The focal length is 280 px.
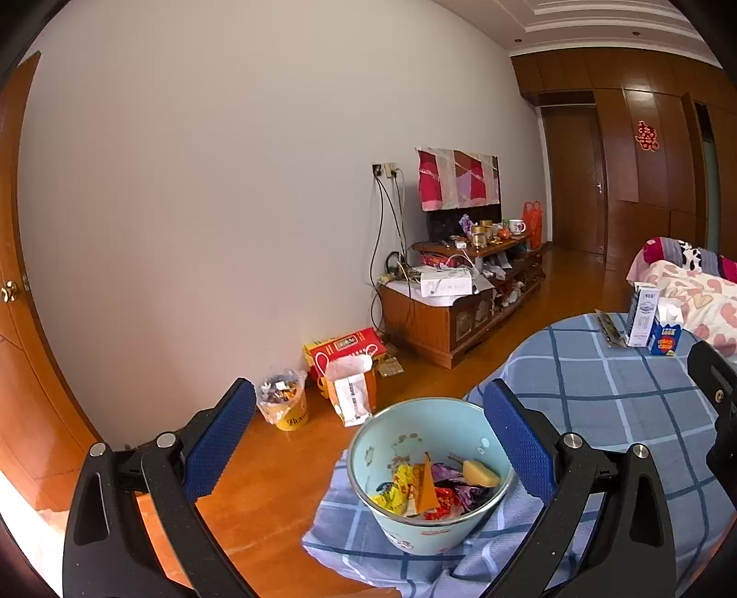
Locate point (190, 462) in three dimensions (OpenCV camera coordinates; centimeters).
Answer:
(-5.5, 4.9, 6.4)

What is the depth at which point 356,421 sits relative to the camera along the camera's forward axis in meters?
1.140

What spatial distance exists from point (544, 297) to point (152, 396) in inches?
107.30

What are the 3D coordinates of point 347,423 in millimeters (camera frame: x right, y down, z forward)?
(-94, 518, 1140)

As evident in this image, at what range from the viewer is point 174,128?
809 mm

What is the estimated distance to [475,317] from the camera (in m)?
1.463

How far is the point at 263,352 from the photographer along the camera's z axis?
127.5 centimetres

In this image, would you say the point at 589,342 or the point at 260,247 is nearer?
the point at 589,342

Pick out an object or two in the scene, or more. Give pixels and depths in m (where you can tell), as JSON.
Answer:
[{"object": "paper bag", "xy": [352, 391], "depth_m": 1.090}, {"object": "light blue bin", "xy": [414, 422], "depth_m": 0.432}, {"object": "plastic bag", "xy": [283, 400], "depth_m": 1.100}, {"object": "red box", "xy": [346, 347], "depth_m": 1.311}, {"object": "blue checked cloth", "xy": [621, 405]}]

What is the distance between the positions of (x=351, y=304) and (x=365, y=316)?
0.423 feet

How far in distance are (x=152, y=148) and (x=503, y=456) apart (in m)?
1.436

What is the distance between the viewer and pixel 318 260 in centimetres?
137.3

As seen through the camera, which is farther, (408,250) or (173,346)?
(408,250)

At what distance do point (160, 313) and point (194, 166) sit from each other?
630 mm

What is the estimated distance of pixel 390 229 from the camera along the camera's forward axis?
1605 mm

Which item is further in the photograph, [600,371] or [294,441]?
[294,441]

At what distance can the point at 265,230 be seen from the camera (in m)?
1.178

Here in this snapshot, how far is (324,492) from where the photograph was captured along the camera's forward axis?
843mm
